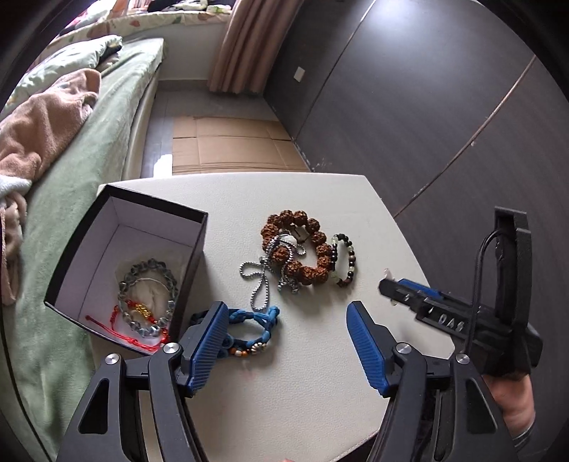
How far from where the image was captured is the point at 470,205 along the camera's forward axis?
0.449 metres

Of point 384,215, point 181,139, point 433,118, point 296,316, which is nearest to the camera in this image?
point 296,316

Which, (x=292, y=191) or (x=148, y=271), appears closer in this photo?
(x=148, y=271)

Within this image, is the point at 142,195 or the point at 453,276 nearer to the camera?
the point at 142,195

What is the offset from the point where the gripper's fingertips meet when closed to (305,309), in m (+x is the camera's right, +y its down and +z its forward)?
(0.020, 0.028, 0.083)

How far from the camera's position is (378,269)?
0.277 m

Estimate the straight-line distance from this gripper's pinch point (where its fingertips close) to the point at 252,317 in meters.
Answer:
0.066

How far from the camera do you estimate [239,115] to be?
1163 millimetres

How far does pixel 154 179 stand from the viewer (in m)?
0.222

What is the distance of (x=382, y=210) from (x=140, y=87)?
0.760 m

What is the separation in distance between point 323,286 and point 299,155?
41.29 inches

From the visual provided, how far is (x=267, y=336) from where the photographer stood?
0.178 metres

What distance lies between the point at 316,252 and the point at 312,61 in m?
1.203

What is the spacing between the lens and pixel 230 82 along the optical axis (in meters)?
1.146

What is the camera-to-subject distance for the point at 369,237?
0.992 feet

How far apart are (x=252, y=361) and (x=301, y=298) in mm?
81

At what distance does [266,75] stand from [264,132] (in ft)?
1.871

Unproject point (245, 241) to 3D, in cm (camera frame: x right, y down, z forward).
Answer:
(-4.3, -0.6, 22.8)

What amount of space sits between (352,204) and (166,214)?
0.263 metres

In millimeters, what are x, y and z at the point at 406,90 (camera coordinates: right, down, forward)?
(413, -539, 525)

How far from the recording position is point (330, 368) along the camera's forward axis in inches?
7.40

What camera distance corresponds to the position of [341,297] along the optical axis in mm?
236

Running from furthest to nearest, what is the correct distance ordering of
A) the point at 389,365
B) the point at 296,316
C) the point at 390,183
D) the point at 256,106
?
the point at 256,106 > the point at 390,183 > the point at 296,316 > the point at 389,365

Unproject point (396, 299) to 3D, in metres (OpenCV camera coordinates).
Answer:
(0.105, 0.050, 0.186)

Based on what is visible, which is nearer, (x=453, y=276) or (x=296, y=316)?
(x=296, y=316)

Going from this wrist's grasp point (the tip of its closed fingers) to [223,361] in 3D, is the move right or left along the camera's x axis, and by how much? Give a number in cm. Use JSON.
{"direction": "left", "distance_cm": 5.2}

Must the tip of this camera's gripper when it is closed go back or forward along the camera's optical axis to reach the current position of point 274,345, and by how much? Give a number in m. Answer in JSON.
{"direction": "forward", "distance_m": 0.053}
